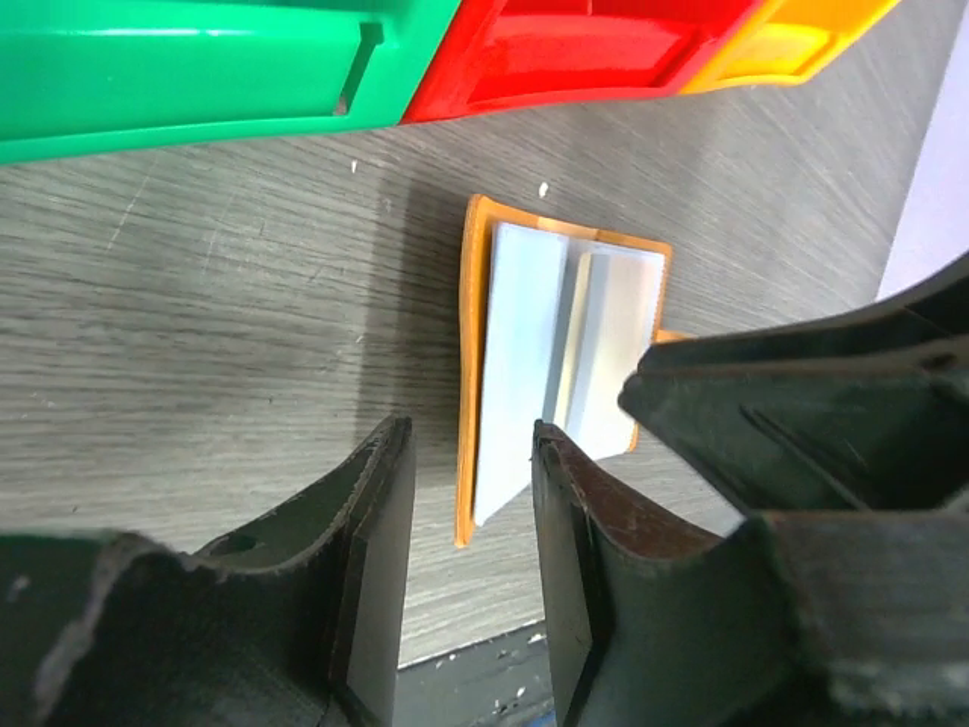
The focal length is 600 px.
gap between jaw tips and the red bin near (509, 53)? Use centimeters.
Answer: 9.3 centimeters
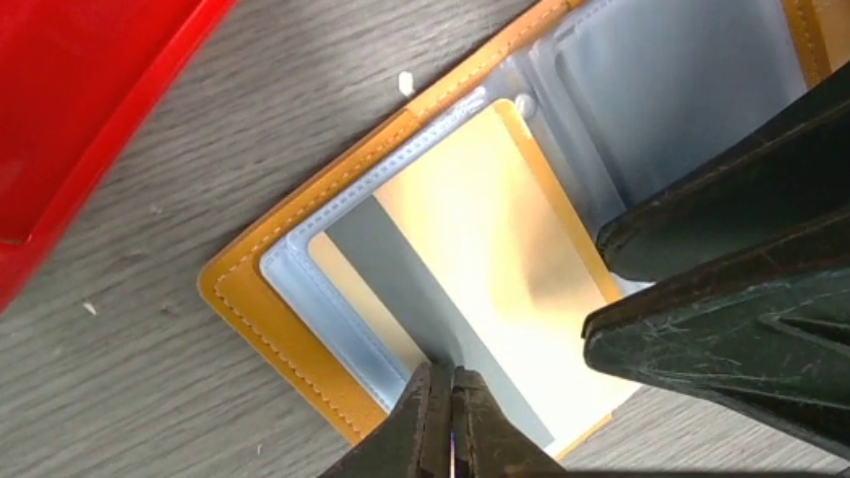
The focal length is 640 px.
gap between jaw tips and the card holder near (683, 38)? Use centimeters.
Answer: 9.9 centimeters
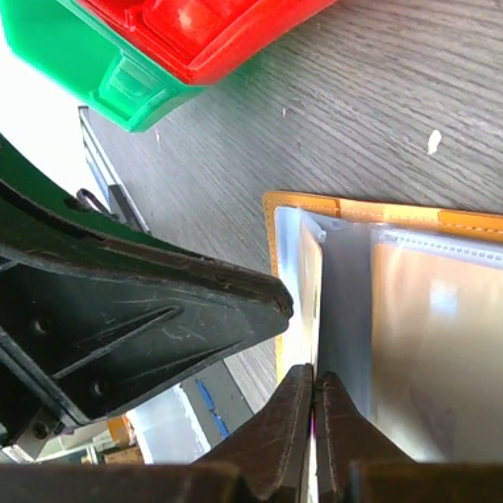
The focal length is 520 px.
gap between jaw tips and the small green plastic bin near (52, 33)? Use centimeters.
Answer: 21.3 centimeters
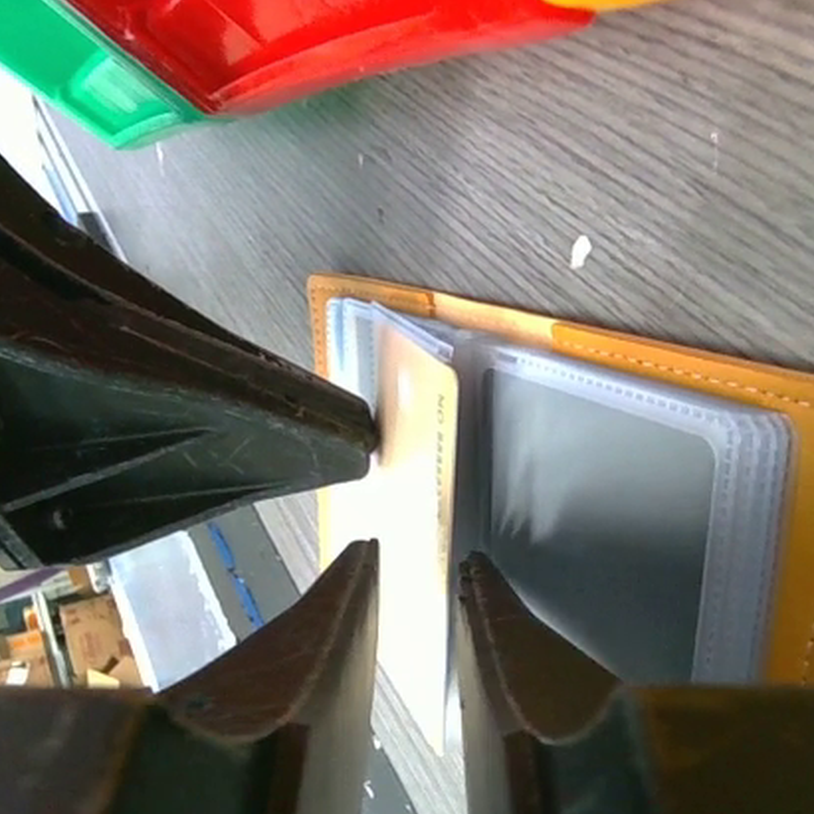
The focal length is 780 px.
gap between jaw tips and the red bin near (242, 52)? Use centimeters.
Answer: 9.8 centimeters
